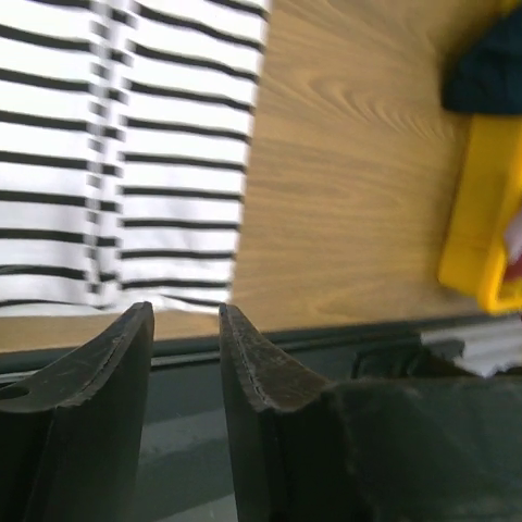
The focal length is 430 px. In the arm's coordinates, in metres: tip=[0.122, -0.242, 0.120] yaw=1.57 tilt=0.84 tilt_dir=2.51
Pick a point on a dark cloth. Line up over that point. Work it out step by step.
Dark cloth: at (499, 78)
Where the gripper would land: (88, 258)
Offset right in the image ~ 0.338 m
Offset up in the image ~ 0.116 m
Image right, in the arm's axes = (cos(yaw), sin(yaw)) = (cos(1.57), sin(1.57)) = (0.001, 1.000)
Image up, in the arm's axes = (-sin(yaw), cos(yaw)) = (-1.000, 0.001)
Move = offset right * image right + offset up * image up = 0.338 * (0.001, 1.000) + 0.116 * (-1.000, 0.001) = (-0.116, 0.338) m
New position = tip + move = (0.122, -0.242) + (-0.116, 0.338) = (0.006, 0.096) m
Length of the move = sqrt((-0.116)**2 + 0.338**2) = 0.357 m
Lined up before the move (within 0.02 m)? 0.357 >= 0.02, so no
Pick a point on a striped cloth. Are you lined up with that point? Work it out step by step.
Striped cloth: at (58, 151)
Where the gripper would land: (88, 258)
Offset right in the image ~ -0.011 m
Offset up in the image ~ 0.057 m
Image right, in the arm's axes = (cos(yaw), sin(yaw)) = (cos(1.57), sin(1.57)) = (0.001, 1.000)
Image up, in the arm's axes = (-sin(yaw), cos(yaw)) = (-1.000, 0.001)
Move = offset right * image right + offset up * image up = -0.011 * (0.001, 1.000) + 0.057 * (-1.000, 0.001) = (-0.057, -0.011) m
New position = tip + move = (0.122, -0.242) + (-0.057, -0.011) = (0.065, -0.253) m
Length of the move = sqrt((-0.057)**2 + (-0.011)**2) = 0.058 m
Lined up (within 0.02 m)? 0.058 >= 0.02, so no
